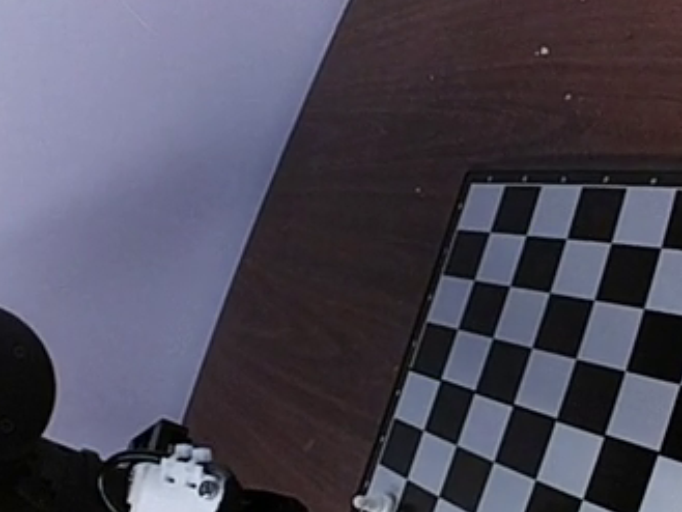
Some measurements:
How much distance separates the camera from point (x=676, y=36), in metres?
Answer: Around 0.373 metres
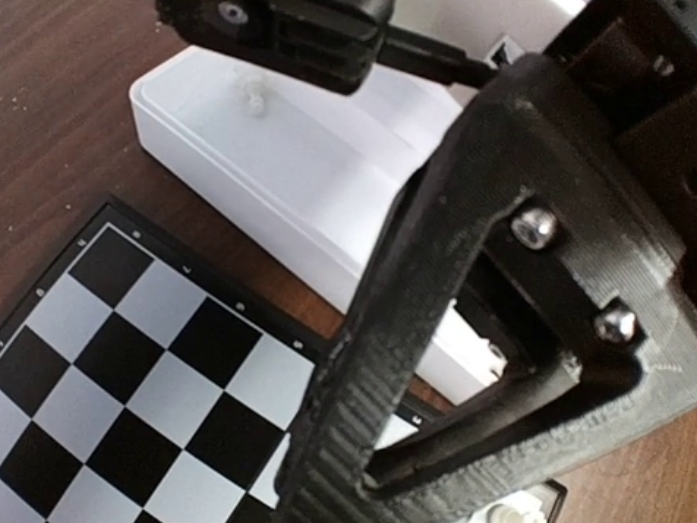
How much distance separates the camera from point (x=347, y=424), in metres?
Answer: Around 0.072 metres
